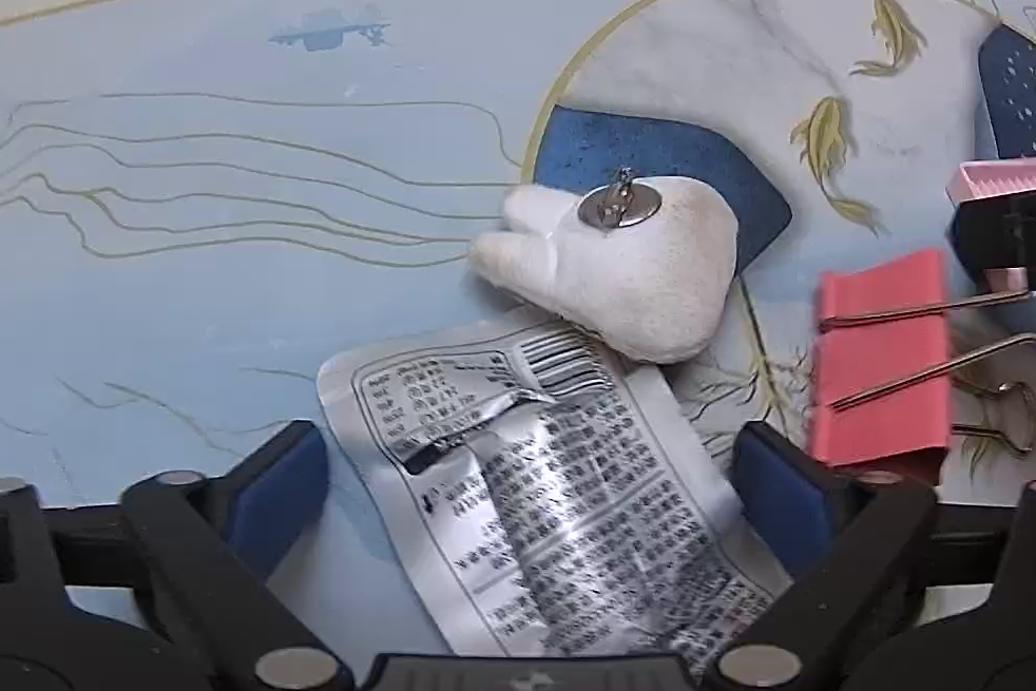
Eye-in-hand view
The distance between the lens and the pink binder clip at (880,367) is 0.159 m.
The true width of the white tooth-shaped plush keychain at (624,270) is 0.036 m.
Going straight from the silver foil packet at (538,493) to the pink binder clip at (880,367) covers 0.079 m.
